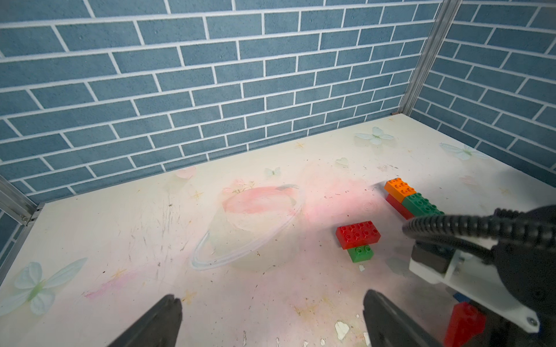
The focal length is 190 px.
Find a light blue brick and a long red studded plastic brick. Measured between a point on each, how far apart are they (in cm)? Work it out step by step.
Light blue brick: pixel (244, 24), depth ≈ 41.1 cm
Long red studded plastic brick: pixel (360, 234), depth ≈ 32.6 cm
Difference across the image ≈ 44.6 cm
Depth difference = 41.1 - 32.6 = 8.5 cm
Distance = sqrt(difference across the image^2 + depth difference^2) = sqrt(44.6^2 + 8.5^2) = 45.4 cm
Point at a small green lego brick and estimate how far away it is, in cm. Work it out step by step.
Position in the image: (362, 253)
Opposite edges: (350, 256), (372, 251)
Apparent size = sqrt((372 - 350)^2 + (256 - 251)^2) = 23 px
True size ≈ 3.7 cm
Depth = focal length * true size / apparent size = 190 * 3.7 / 23 = 30.6 cm
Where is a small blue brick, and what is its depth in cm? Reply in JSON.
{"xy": [70, 94], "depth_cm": 37.7}
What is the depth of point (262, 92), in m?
0.513
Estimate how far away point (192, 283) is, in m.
0.313
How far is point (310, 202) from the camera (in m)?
0.426
